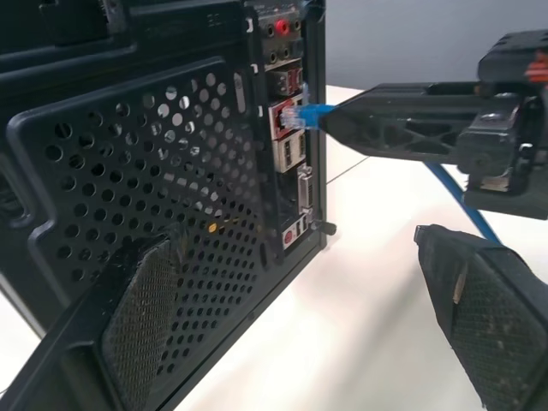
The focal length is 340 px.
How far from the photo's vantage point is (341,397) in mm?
184

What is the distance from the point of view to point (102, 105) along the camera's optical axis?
11.2cm

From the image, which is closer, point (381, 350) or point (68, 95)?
point (68, 95)

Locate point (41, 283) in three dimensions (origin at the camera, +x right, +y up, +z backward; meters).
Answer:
(-0.079, -0.026, -0.113)

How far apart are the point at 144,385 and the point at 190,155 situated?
0.10 m

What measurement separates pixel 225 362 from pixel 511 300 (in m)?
0.18

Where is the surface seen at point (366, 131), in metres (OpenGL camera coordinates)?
(0.042, 0.034, -0.151)

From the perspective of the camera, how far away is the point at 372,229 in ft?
0.98

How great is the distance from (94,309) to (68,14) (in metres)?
0.09

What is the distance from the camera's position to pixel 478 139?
0.10m

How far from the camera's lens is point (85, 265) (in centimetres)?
12.2

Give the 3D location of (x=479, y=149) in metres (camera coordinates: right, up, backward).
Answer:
(0.064, 0.018, -0.104)

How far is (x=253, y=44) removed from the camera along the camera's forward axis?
158 millimetres

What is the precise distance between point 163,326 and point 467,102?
0.13 metres

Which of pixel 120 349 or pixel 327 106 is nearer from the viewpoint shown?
pixel 120 349

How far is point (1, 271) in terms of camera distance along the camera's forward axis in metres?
0.10

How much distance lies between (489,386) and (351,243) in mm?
223

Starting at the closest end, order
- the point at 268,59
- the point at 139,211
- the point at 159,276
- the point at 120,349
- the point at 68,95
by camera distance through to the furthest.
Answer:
the point at 120,349 < the point at 159,276 < the point at 68,95 < the point at 139,211 < the point at 268,59

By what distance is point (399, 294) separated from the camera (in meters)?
0.24

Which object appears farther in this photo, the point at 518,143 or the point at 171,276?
the point at 518,143

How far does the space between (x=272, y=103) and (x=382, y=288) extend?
15.2cm

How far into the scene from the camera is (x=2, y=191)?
0.328 ft

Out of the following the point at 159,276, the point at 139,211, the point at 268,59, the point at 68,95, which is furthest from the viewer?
the point at 268,59
